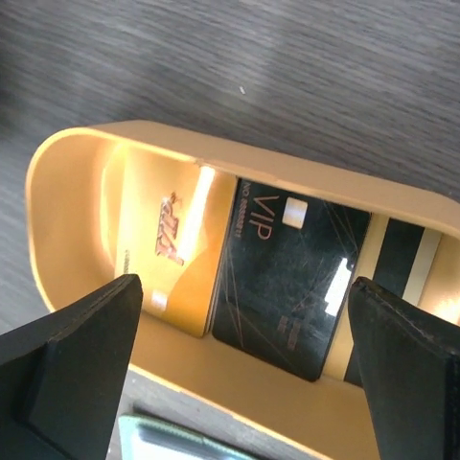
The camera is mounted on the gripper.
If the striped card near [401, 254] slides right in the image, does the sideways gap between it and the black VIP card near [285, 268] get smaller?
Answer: no
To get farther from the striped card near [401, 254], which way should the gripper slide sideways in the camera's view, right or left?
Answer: left
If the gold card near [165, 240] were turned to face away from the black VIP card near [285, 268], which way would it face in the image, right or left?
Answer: left
